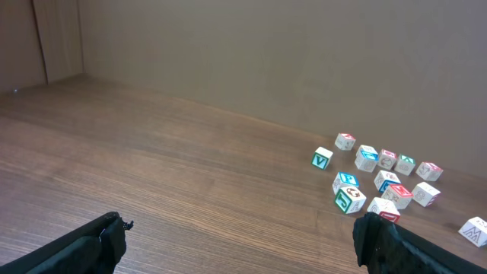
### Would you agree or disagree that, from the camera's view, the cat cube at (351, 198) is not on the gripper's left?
agree

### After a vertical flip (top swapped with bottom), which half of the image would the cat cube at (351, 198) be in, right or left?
right

